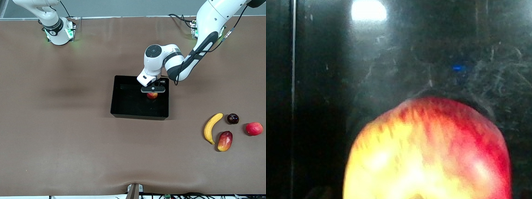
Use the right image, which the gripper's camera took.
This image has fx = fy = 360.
**Question:** In terms of distance to the camera, which is greater: the spot at pixel column 391, row 105 or the spot at pixel column 384, row 118? Return JSON.
**Answer:** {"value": "spot at pixel column 391, row 105"}

**Question:** In terms of distance to the camera, which is greater: the spot at pixel column 340, row 157 or the apple at column 427, row 188? Return JSON.
**Answer:** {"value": "spot at pixel column 340, row 157"}

**Question:** What distance separates the spot at pixel column 318, row 71 from the camera? Answer in centimeters. Return JSON.
**Answer:** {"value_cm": 19.7}

**Question:** Taking depth into account, what's the distance between the apple at column 427, row 188 and the spot at pixel column 340, row 157? Answer in centimeters. Return JSON.
**Answer:** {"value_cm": 8.7}

**Question:** Less than 38 centimetres between the lens and the spot at pixel column 279, row 152? Return JSON.
**Answer:** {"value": true}

**Question:** Distance of the spot at pixel column 391, row 105 relative to the spot at pixel column 279, row 152? Answer in centimeters. Return JSON.
**Answer:** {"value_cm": 6.2}

